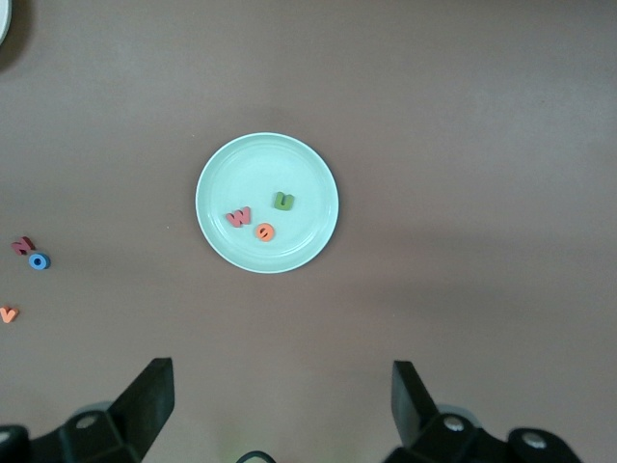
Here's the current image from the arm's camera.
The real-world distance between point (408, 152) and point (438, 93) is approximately 8.9 cm.
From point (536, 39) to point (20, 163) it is 73.5 cm.
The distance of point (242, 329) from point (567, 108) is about 57.6 cm.
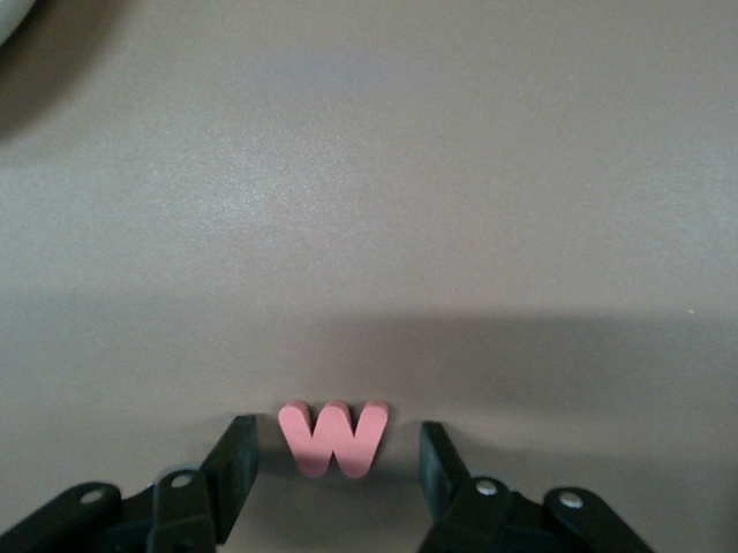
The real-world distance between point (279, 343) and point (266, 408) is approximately 2.3 cm.
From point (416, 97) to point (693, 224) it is 10.1 cm.
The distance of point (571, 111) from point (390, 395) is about 11.3 cm.
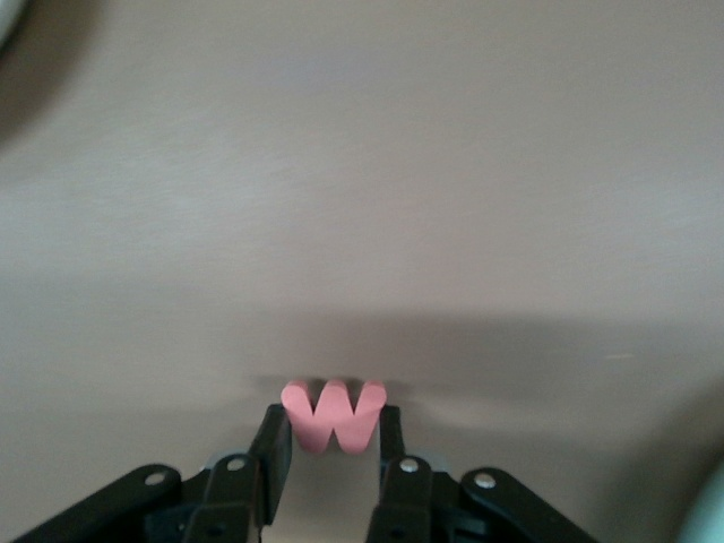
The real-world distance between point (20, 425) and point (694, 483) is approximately 26.6 cm.
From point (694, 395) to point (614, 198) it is 8.2 cm.
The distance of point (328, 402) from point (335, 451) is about 2.8 cm.
